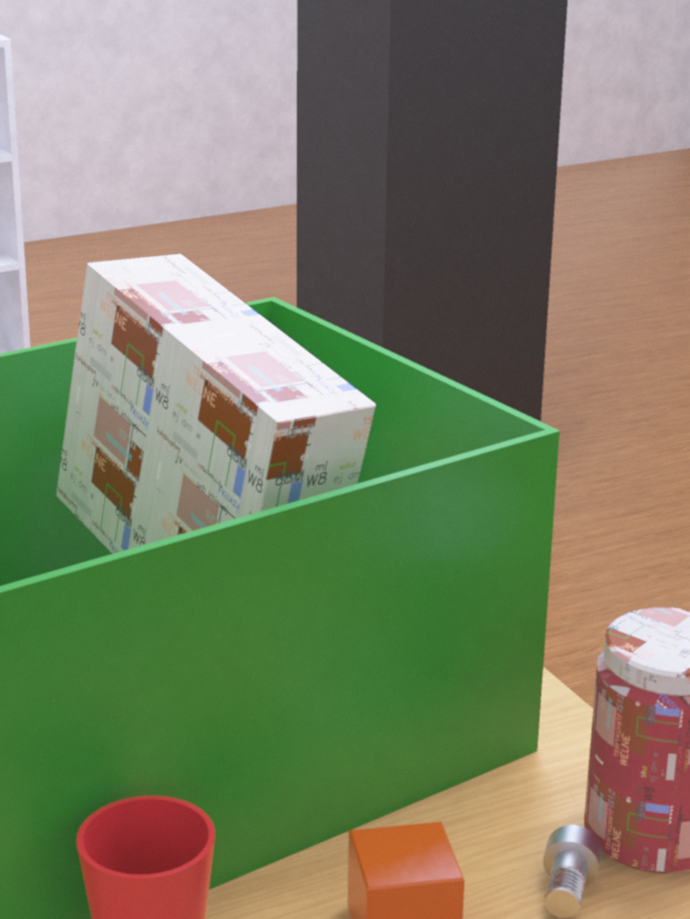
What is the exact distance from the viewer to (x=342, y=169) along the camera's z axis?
9.885 ft

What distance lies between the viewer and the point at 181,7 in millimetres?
4673

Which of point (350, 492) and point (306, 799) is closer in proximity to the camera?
point (350, 492)

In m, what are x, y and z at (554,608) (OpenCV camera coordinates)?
(0.344, 0.244, 2.779)

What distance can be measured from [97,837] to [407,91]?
7.024 ft

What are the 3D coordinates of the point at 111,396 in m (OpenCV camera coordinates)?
(-0.142, -0.039, 1.034)

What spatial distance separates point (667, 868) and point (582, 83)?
15.736 feet

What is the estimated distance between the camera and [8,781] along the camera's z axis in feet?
2.74

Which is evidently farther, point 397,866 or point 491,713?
point 491,713

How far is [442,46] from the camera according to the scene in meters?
2.83

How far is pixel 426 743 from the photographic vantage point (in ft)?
3.31

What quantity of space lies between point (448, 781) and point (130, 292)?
353mm

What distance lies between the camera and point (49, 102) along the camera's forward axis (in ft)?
15.00

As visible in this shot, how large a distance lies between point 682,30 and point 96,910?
17.114 feet

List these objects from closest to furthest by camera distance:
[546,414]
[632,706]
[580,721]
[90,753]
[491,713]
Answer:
[90,753] → [632,706] → [491,713] → [580,721] → [546,414]

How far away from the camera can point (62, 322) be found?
4058mm

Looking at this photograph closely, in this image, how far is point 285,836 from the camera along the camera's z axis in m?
0.96
